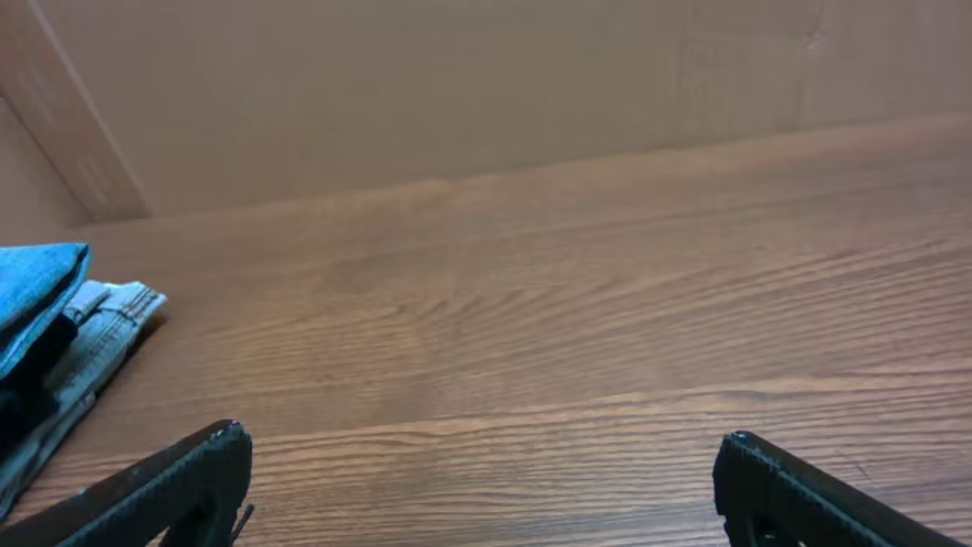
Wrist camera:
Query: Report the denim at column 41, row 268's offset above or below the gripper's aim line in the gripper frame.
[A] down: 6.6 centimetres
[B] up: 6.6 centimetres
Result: [A] down: 6.6 centimetres
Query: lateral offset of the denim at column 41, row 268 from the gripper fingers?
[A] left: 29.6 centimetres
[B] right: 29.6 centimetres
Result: [A] left: 29.6 centimetres
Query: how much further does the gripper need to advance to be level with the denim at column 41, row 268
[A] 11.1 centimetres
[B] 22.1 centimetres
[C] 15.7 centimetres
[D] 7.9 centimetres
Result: [B] 22.1 centimetres
